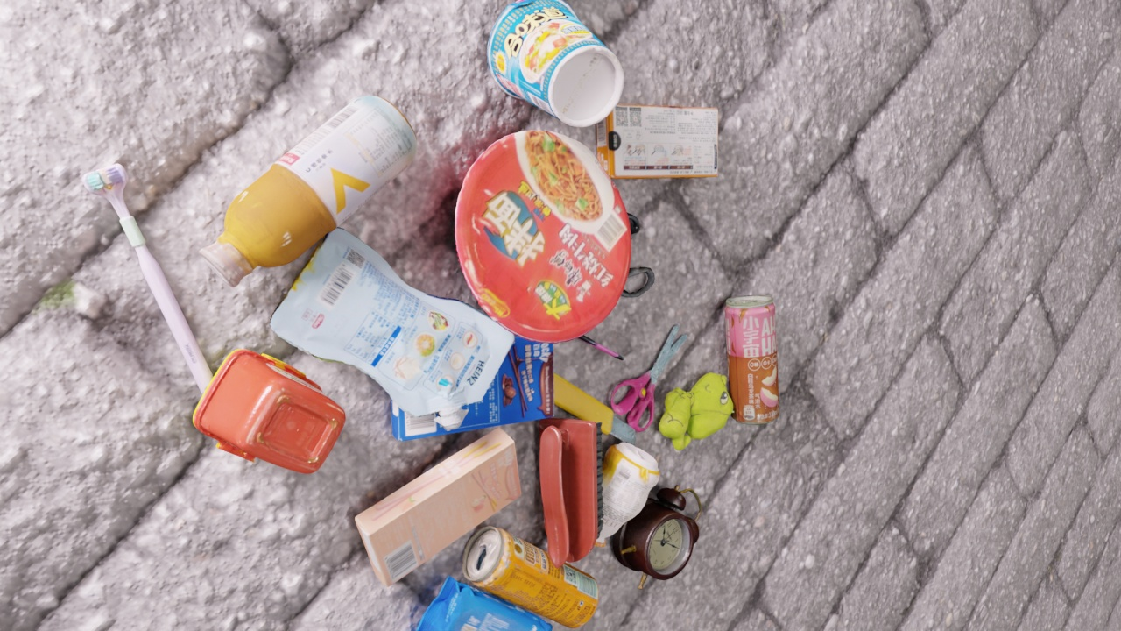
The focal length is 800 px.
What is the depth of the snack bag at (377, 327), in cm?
68.7
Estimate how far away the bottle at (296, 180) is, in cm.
63.7
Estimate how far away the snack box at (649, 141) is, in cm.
85.6
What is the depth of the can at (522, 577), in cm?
80.8
